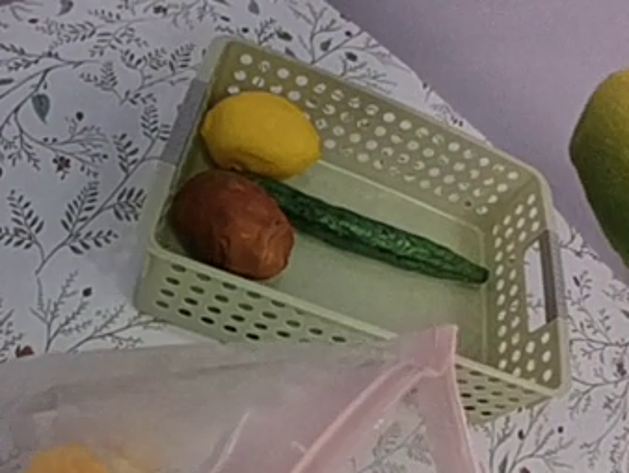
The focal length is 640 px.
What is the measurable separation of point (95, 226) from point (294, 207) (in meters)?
0.142

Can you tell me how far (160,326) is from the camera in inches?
15.35

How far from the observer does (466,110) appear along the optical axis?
2.376 feet

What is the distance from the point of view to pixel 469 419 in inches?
17.46

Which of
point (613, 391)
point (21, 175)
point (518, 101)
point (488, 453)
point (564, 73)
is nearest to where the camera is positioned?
point (21, 175)

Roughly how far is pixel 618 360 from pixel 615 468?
114mm

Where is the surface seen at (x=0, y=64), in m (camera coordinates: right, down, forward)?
(-0.248, -0.144, 0.456)

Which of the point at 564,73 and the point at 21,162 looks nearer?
the point at 21,162

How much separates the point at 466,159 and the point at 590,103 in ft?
1.136

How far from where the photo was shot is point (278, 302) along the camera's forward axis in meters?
0.354

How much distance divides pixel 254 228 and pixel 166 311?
0.075 m

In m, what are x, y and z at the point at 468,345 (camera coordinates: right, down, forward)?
(0.122, 0.083, 0.485)

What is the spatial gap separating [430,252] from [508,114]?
0.948ft

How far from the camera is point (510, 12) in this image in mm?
636

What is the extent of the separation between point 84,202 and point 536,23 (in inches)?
19.34

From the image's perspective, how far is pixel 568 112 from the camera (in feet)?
2.148

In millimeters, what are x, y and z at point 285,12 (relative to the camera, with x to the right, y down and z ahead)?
(-26, -239, 649)

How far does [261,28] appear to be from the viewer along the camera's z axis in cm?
61.3

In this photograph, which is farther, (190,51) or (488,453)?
(190,51)

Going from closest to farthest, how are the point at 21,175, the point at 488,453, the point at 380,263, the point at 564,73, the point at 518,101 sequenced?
the point at 21,175 < the point at 488,453 < the point at 380,263 < the point at 564,73 < the point at 518,101

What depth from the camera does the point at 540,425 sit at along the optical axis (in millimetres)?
477

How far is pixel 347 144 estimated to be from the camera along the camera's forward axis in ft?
1.688
